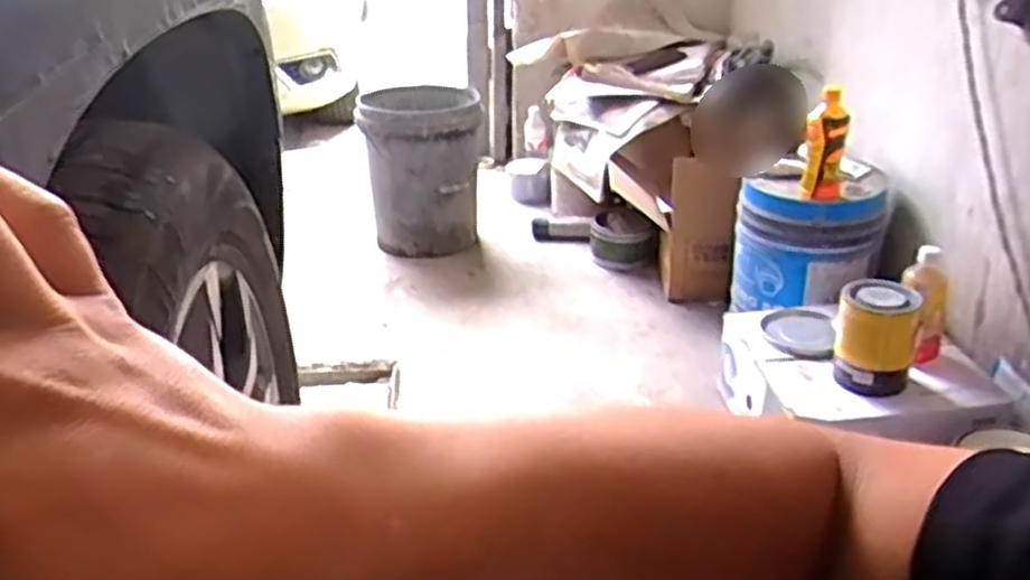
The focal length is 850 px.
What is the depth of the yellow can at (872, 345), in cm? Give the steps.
Endpoints: (876, 278), (876, 397)
Actual size ≈ 17.3 cm
Size in the image = 397 - 278 = 119 px
Depth = focal length × actual size / size in the image = 850 × 17.3 / 119 = 123.6 cm
